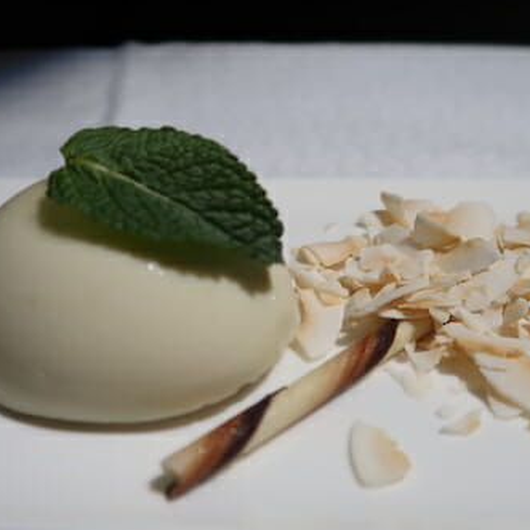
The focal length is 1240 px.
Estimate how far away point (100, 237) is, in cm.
24.3
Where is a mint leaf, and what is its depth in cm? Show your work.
Pixel: (167, 189)
Endpoints: (63, 156), (281, 224)
Apparent size = sqrt((281 - 63)**2 + (224 - 156)**2) = 228 px
Physical size ~ 4.4 cm
Distance = focal length * physical size / apparent size = 1240 * 4.4 / 228 = 23.9 cm
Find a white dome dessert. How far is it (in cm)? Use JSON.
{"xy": [109, 317], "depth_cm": 23.7}
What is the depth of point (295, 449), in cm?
22.8
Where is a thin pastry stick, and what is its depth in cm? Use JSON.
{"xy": [329, 378], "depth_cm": 23.9}
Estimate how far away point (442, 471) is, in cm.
22.3
